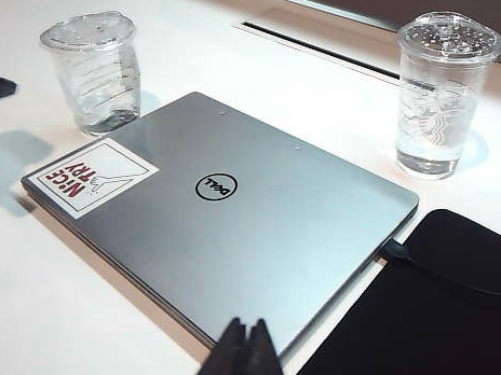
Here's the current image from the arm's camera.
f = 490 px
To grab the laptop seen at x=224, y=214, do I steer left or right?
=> Going by the photo, left.
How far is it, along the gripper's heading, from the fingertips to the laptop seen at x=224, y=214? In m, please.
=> 0.285 m from the fingertips.
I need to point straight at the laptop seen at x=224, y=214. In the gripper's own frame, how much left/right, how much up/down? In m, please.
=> Move the gripper 0.063 m left and 0.202 m down.
